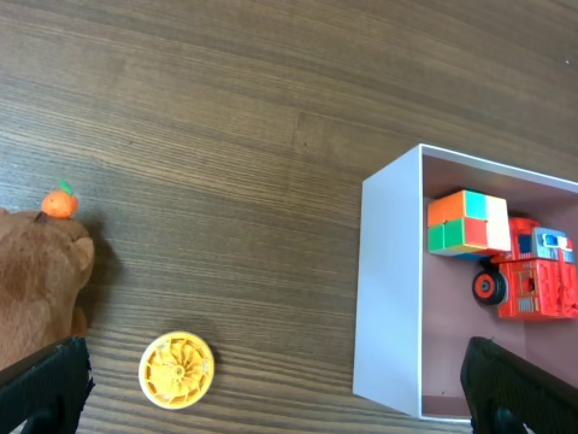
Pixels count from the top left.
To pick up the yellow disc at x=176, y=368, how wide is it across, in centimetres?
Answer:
The yellow disc at x=176, y=368 is approximately 5.1 cm in width.
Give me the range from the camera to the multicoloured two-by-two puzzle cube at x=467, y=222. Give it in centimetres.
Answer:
The range from the camera to the multicoloured two-by-two puzzle cube at x=467, y=222 is 33.5 cm.
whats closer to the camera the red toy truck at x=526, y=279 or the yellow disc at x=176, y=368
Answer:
Looking at the red toy truck at x=526, y=279 and the yellow disc at x=176, y=368, what sits nearer the lens is the yellow disc.
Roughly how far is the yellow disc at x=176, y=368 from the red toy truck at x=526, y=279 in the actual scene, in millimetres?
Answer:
The straight-line distance between the yellow disc at x=176, y=368 and the red toy truck at x=526, y=279 is 299 mm.
